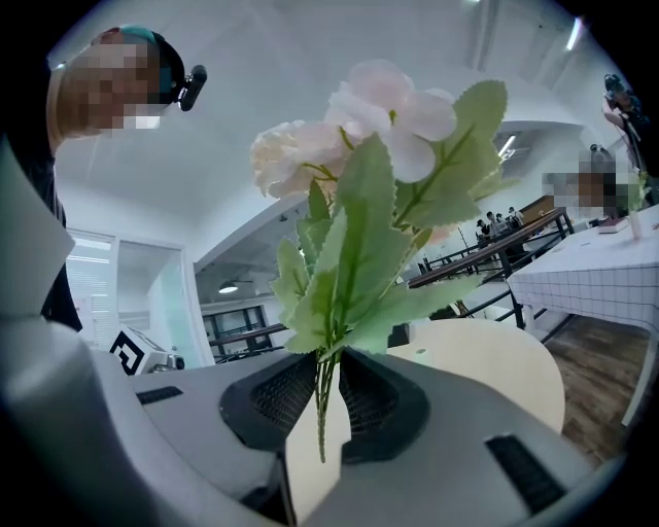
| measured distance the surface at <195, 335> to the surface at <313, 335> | 2280 mm |
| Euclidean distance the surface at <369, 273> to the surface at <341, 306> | 23 mm |
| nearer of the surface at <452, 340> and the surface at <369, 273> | The surface at <369, 273> |
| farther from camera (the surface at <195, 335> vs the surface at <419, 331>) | The surface at <195, 335> |
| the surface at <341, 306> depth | 82 mm |
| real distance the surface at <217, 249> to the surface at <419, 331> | 2228 mm |
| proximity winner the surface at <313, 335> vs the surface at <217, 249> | The surface at <313, 335> |
